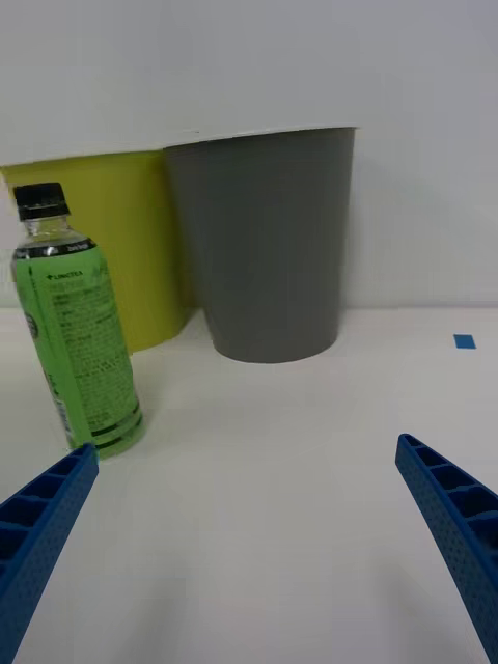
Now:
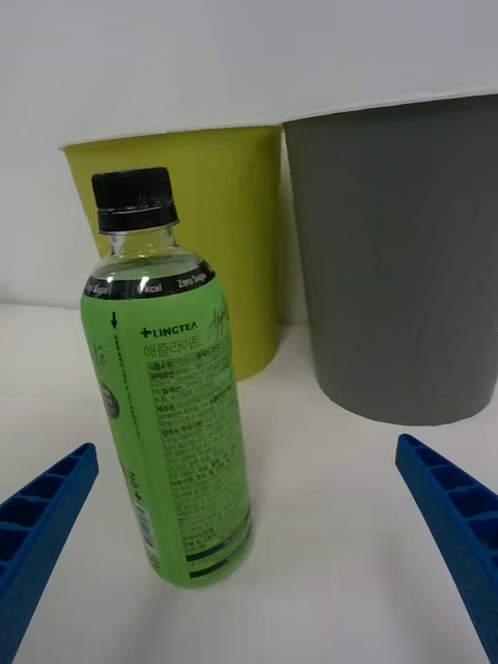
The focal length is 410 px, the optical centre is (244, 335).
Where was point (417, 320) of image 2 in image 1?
[260, 282]
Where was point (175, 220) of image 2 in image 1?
[67, 213]
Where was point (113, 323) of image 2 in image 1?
[30, 272]
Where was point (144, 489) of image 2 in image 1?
[59, 385]
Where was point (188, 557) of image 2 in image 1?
[92, 433]
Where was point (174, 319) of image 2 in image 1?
[67, 268]
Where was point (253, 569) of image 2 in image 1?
[141, 447]
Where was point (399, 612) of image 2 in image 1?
[229, 456]
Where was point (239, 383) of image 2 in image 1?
[151, 348]
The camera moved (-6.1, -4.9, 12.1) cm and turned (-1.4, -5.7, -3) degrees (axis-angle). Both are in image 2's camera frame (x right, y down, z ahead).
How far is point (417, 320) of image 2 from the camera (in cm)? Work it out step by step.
In image 1: (260, 282)
Lens distortion: small
With the camera's turn undone = (260, 282) rotated by (1.4, 5.7, 3) degrees = (304, 273)
Shift in x = 304 − 417 = -113 px
Pixels from centre = 304 − 244 = 60 px
Depth = (focal length × move right − pixels from centre × move ahead) / shift = (410 × (-6.1) − 60 × 12.1) / (-113) = (-2501 − 726) / (-113) = -3227 / (-113) = 28.6 cm
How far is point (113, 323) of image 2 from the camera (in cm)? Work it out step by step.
In image 1: (30, 272)
Lens distortion: small
With the camera's turn undone = (30, 272) rotated by (1.4, 5.7, 3) degrees = (82, 255)
Shift in y = 255 − 323 = -68 px
Pixels from centre = 255 − 335 = -80 px
Depth = (focal length × move down − pixels from centre × move ahead) / shift = (410 × (-4.9) − (-80) × 12.1) / (-68) = (-2009 − (-968)) / (-68) = -1041 / (-68) = 15.3 cm
